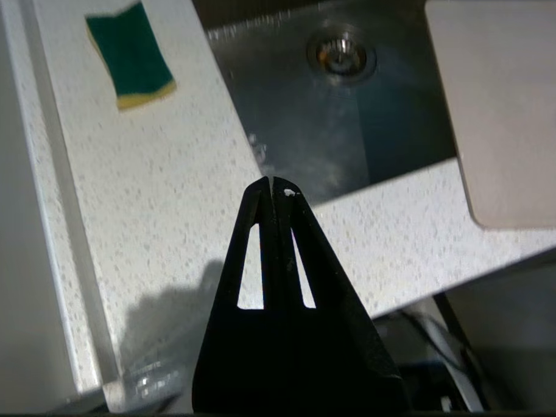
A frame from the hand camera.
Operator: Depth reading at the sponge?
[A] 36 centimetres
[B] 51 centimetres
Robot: [A]
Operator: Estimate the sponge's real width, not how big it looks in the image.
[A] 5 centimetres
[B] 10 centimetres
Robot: [A]
